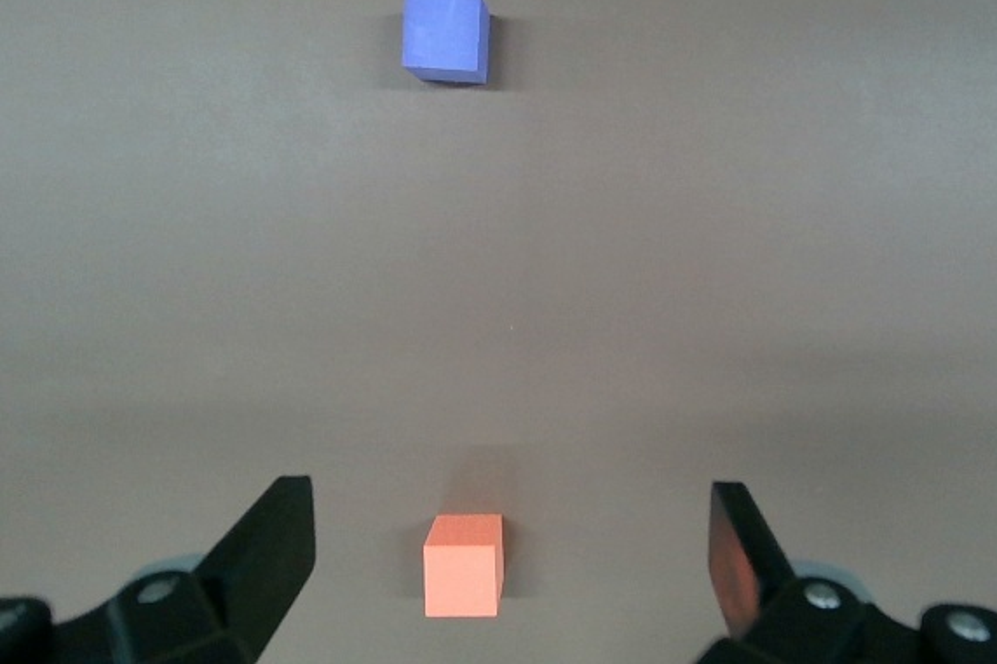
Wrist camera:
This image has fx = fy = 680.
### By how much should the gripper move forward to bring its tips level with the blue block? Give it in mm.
389 mm in the pointing direction.

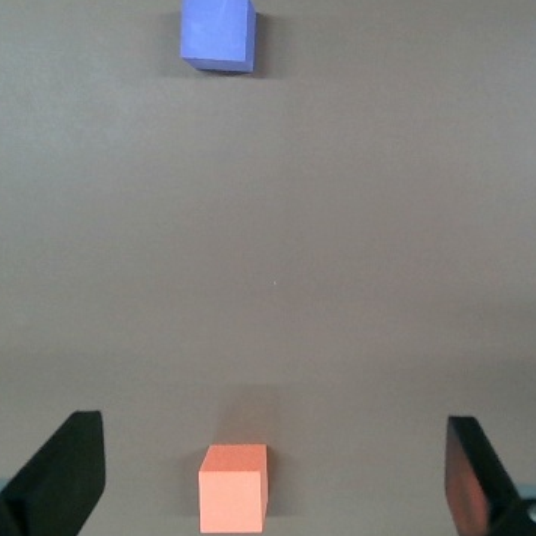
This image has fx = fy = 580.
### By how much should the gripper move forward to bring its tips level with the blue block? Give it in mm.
390 mm in the pointing direction.

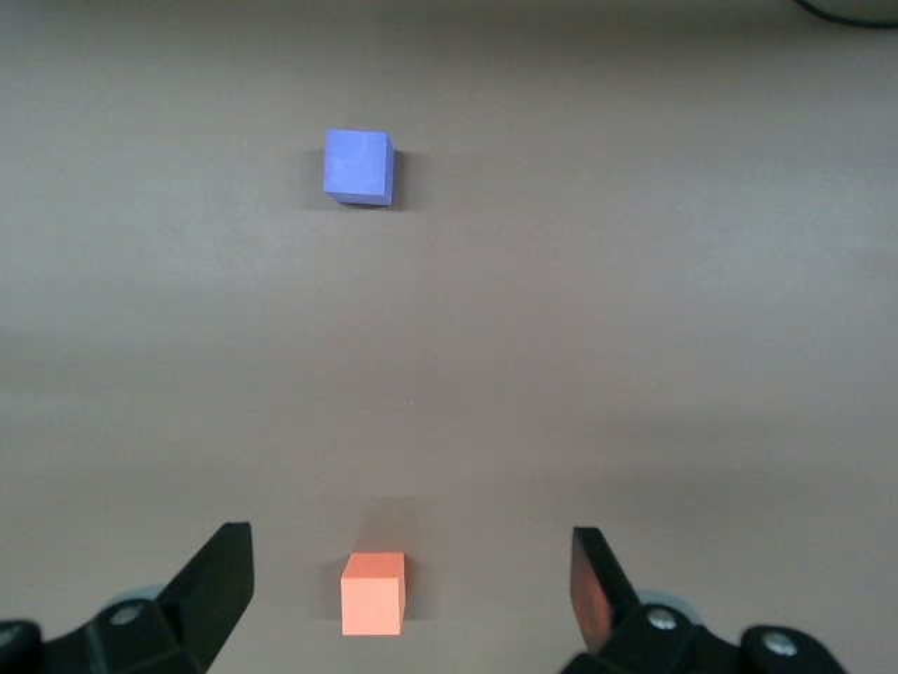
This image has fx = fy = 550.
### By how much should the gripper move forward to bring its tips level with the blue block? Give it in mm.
389 mm in the pointing direction.

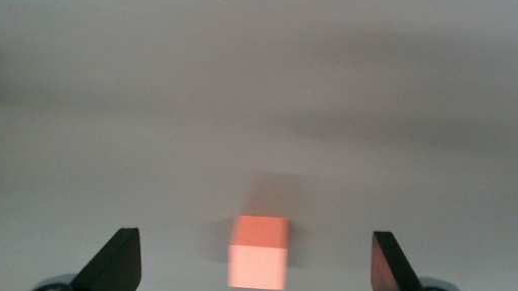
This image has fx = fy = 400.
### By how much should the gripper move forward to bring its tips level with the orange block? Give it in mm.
294 mm in the pointing direction.

